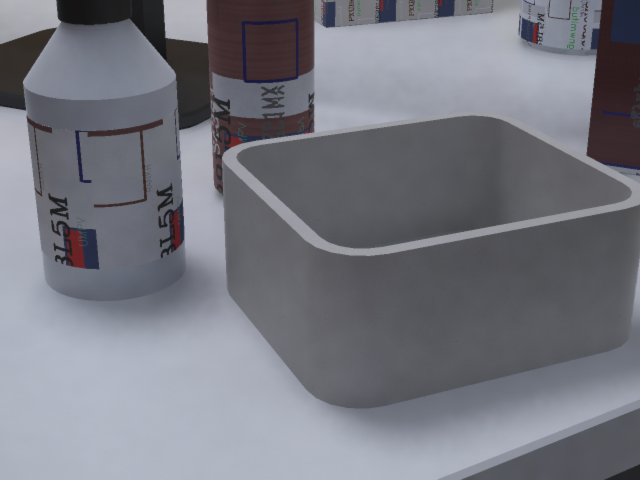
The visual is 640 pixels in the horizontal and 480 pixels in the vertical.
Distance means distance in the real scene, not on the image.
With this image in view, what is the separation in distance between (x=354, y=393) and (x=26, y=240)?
0.212 metres

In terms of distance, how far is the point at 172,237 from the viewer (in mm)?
488

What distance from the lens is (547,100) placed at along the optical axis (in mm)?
744

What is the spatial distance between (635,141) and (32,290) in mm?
327

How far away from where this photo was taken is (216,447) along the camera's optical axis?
382 mm

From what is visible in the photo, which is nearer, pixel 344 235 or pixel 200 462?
pixel 200 462

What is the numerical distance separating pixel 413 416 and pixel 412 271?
5.3 centimetres

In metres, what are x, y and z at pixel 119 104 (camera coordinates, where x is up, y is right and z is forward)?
(0.054, -0.079, 0.448)

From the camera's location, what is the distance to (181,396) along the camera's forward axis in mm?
411

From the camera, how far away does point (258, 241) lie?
0.438 m

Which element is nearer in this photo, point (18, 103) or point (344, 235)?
point (344, 235)

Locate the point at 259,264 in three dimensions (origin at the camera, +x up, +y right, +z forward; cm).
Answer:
(-1.0, -2.4, 44.1)

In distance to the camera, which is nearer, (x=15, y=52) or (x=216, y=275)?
(x=216, y=275)

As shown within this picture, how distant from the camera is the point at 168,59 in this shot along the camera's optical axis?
80.0cm

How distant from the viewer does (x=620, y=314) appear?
0.437 m

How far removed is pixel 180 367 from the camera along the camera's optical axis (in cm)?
43.0

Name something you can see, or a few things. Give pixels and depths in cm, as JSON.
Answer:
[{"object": "bin", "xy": [434, 286], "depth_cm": 39.4}]

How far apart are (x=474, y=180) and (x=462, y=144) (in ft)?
0.063
